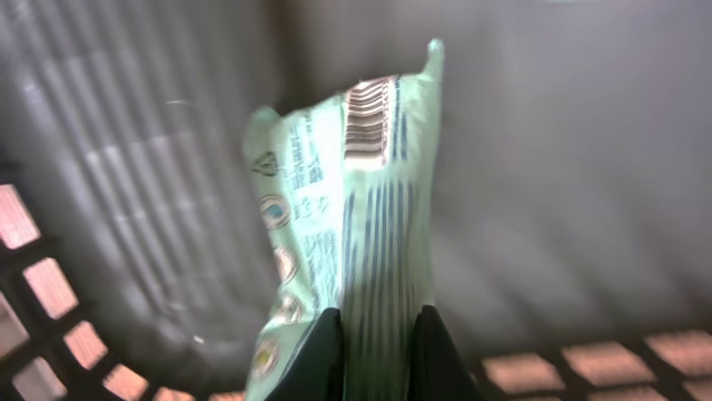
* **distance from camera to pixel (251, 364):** 0.199 metres
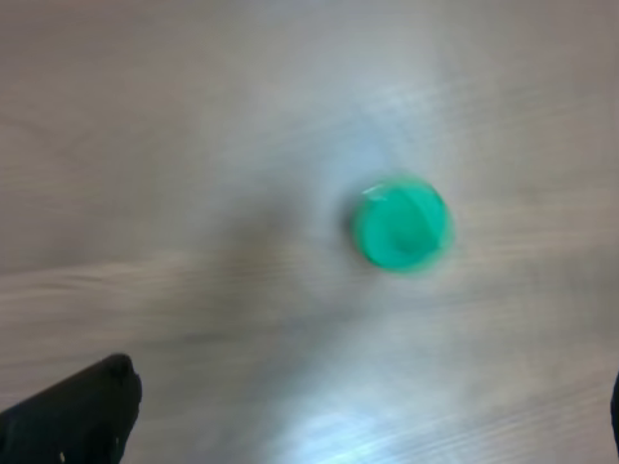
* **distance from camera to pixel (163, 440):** 0.385 metres
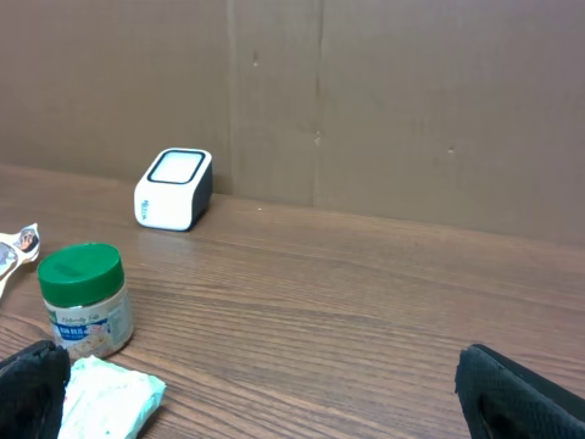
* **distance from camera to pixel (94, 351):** 0.327 metres
